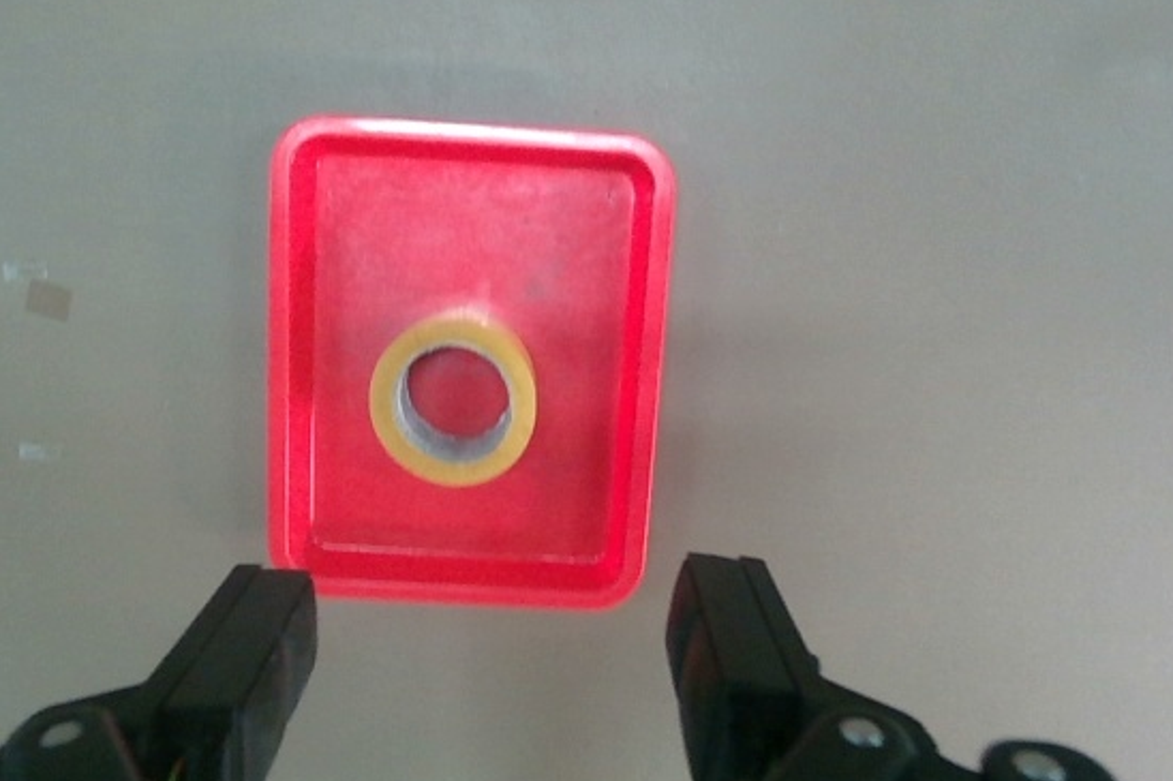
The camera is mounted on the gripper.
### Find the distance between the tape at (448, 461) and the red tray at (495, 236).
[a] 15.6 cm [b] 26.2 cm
[a]

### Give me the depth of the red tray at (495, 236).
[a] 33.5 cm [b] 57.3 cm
[b]

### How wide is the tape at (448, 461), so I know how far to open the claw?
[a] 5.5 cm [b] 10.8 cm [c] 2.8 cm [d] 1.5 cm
[b]

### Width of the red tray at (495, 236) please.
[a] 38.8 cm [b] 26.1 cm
[b]

